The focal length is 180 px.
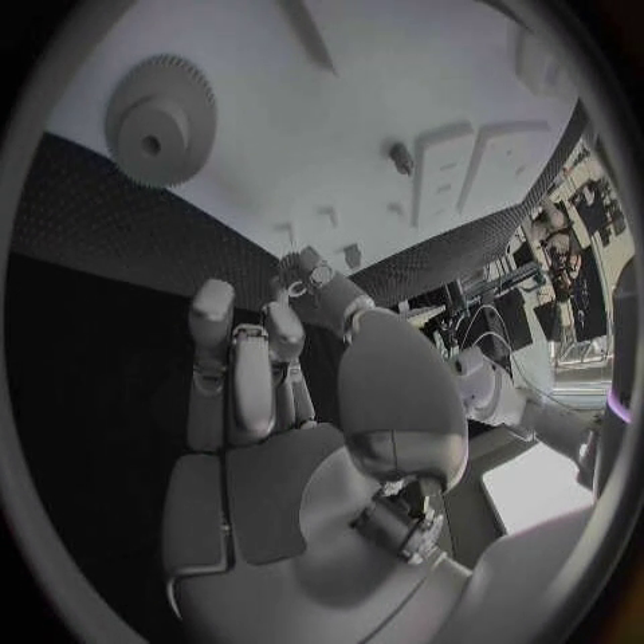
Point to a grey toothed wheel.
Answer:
(161, 121)

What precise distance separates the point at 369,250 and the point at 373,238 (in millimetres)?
25

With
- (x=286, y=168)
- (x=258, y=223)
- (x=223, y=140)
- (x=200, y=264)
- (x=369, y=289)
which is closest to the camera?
(x=223, y=140)

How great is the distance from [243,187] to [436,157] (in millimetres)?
150

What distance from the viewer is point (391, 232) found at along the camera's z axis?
209mm

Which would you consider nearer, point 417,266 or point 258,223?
point 258,223

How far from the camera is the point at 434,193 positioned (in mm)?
143

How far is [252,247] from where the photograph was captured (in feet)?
0.575

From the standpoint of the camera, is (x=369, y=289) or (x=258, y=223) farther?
(x=369, y=289)

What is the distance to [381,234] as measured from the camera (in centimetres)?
20.9

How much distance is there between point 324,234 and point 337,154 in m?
0.080

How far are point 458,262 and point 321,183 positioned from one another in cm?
44.1

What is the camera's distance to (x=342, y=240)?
0.204 m

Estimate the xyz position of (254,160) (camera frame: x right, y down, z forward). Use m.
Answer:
(-0.040, -0.082, 0.094)

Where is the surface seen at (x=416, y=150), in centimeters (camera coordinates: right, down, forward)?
(7.7, -10.6, 10.4)

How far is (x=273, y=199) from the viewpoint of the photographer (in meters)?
0.127

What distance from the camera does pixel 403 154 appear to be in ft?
0.327

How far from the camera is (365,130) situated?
9.0 cm
